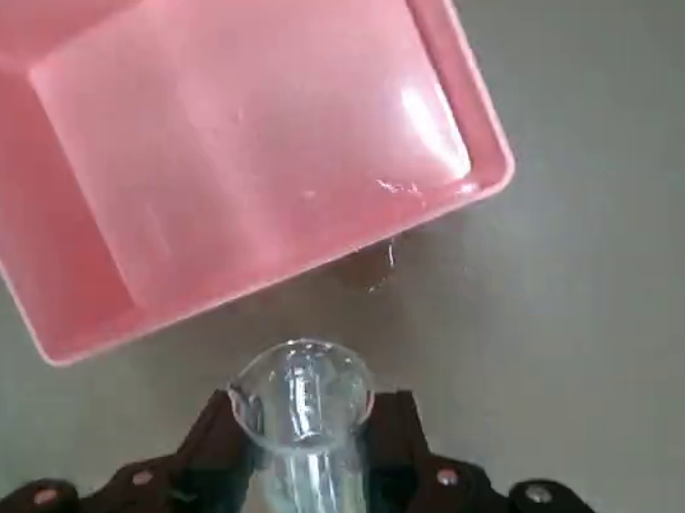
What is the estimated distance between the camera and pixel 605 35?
333 mm

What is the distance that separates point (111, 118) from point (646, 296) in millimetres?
434

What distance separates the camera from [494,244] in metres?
0.37

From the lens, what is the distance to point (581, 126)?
34.5 centimetres

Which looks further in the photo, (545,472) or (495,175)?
(545,472)

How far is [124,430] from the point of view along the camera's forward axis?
1.467ft

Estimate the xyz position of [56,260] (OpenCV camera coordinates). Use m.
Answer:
(-0.210, 0.003, 0.361)

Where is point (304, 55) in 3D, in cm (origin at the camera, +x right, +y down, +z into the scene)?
(-2.8, -14.9, 36.5)

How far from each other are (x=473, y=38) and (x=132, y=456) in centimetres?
45.5

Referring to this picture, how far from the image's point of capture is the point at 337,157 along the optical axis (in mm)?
373

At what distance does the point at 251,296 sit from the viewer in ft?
1.33

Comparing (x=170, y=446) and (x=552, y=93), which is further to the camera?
(x=170, y=446)

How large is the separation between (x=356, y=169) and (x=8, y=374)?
0.38 m

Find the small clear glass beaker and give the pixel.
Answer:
(309,444)

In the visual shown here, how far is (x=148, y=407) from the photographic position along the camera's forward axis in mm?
439

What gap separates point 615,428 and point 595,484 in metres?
0.05

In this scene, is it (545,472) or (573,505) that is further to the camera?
(545,472)

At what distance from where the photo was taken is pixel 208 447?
115 mm
